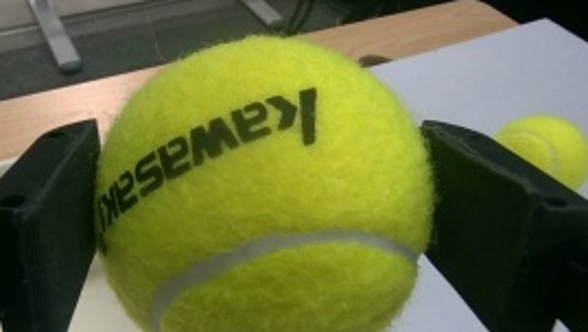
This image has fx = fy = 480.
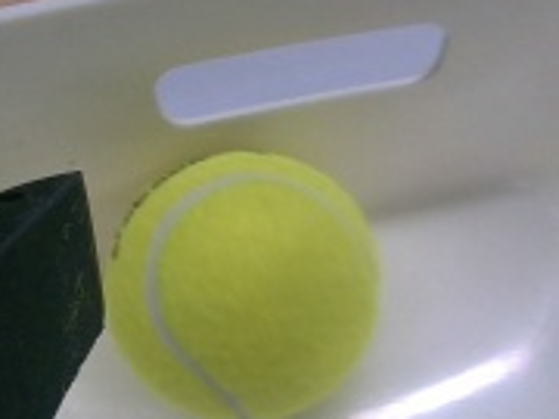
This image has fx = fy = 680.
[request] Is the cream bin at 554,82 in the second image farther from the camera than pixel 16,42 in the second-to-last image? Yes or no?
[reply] no
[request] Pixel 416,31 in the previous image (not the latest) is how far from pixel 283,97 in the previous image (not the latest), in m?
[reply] approx. 0.564 meters
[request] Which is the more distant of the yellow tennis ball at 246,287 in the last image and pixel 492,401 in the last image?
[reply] pixel 492,401 in the last image
